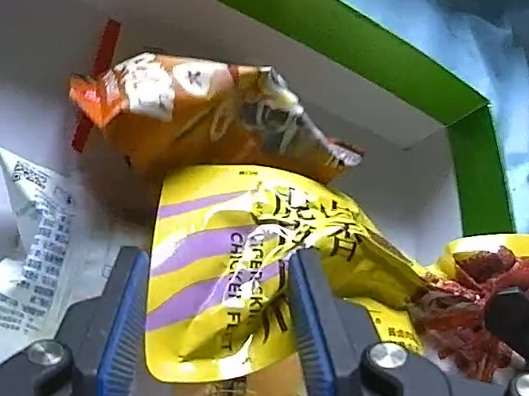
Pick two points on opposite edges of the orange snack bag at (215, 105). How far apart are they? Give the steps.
Real span ≈ 3.1 cm
Endpoints: (214, 164), (216, 63)
Apparent span = √((216 − 214)² + (164 − 63)²) = 101 px
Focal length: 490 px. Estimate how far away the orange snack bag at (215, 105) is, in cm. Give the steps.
Depth = focal length × real span / apparent span = 490 × 3.1 / 101 = 15.0 cm
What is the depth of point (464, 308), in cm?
15.4
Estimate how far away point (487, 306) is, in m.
0.15
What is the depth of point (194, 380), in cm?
11.0
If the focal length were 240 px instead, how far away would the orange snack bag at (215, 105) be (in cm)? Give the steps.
Depth = focal length × real span / apparent span = 240 × 3.1 / 101 = 7.4 cm
